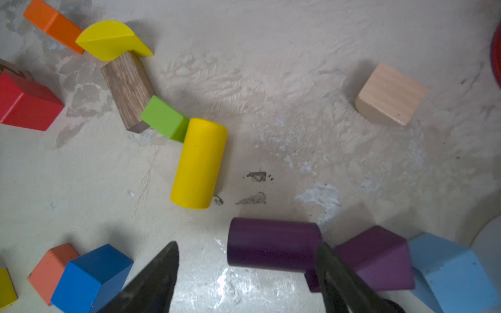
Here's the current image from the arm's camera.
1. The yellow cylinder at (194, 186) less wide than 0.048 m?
Yes.
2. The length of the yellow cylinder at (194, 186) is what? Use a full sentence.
The real-world length of the yellow cylinder at (194, 186) comes to approximately 0.058 m.
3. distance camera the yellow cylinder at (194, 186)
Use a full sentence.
The camera's distance to the yellow cylinder at (194, 186) comes out to 0.123 m.
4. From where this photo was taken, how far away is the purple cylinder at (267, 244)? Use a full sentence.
The estimated depth of the purple cylinder at (267, 244) from the camera is 0.114 m.
